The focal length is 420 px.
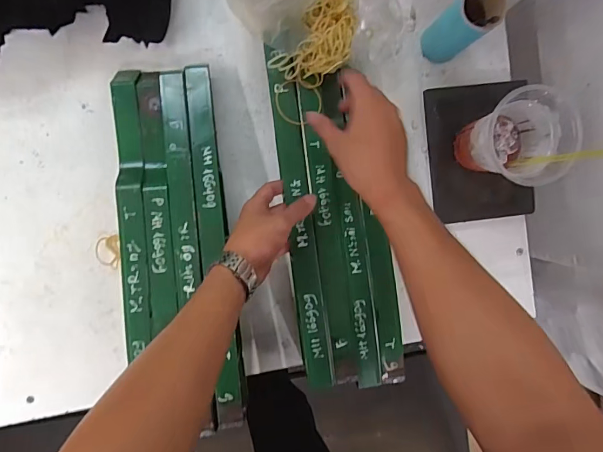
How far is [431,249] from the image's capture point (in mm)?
382

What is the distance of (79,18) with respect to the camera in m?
0.563

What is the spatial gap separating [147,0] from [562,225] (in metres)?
0.765

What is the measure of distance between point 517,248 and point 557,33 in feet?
1.175

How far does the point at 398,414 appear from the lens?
140.1cm

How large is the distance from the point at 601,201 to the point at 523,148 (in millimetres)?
212

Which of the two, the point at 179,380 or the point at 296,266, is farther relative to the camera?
the point at 296,266

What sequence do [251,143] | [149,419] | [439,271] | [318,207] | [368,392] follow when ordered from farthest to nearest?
[368,392], [251,143], [318,207], [439,271], [149,419]

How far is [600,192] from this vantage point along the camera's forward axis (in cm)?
66.4

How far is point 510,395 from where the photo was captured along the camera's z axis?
0.315 m

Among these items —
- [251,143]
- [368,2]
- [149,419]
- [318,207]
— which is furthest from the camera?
[251,143]

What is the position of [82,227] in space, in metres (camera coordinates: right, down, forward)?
(-0.316, 0.002, 0.600)

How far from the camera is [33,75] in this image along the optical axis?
571 millimetres

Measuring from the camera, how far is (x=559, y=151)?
0.504 meters

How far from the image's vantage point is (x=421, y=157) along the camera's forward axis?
63.6 centimetres

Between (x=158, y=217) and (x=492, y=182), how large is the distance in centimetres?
47.9

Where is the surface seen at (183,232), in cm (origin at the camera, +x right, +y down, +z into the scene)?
(-15.2, 0.8, 53.6)

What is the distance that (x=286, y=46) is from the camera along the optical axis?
52.8cm

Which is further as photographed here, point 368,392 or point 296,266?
point 368,392

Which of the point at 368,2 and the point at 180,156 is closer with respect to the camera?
the point at 368,2

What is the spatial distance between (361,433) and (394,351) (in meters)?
1.016

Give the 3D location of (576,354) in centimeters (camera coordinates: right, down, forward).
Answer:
(56.5, 26.3, 85.3)

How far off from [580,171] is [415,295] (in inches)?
19.34
